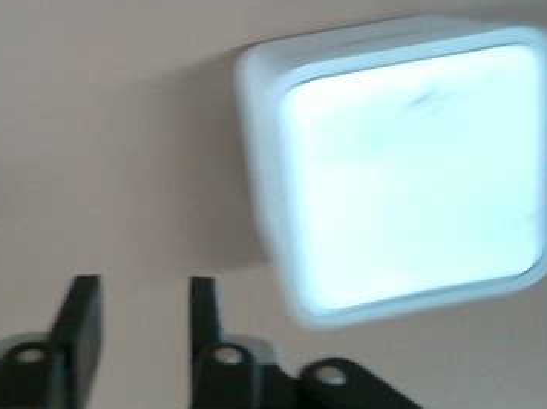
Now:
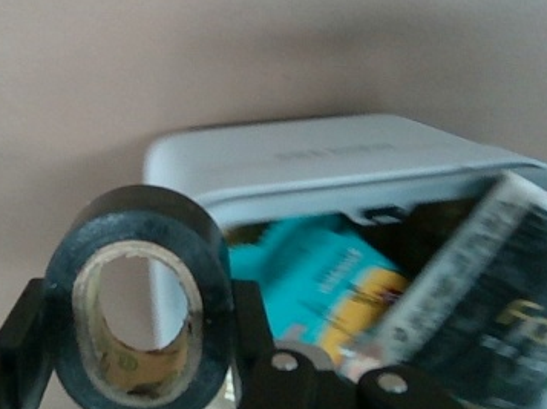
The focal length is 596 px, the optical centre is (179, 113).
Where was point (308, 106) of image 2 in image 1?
[362, 15]
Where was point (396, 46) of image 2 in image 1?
out of view
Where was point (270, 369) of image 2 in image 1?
on the gripper
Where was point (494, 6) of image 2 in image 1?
out of view
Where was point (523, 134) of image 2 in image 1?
[542, 25]
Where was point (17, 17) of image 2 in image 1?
out of view
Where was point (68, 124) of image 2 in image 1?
[179, 42]
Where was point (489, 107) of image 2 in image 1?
[512, 6]
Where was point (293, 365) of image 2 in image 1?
on the gripper
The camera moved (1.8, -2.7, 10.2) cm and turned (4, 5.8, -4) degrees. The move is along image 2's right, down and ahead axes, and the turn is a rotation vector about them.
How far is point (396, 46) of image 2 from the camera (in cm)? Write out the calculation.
In image 1: out of view, so can't triangulate
Depth by eye ≈ 31.4 cm
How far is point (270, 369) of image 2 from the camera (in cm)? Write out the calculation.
In image 1: it moves with the camera, so can't triangulate
Depth by eye ≈ 11.4 cm
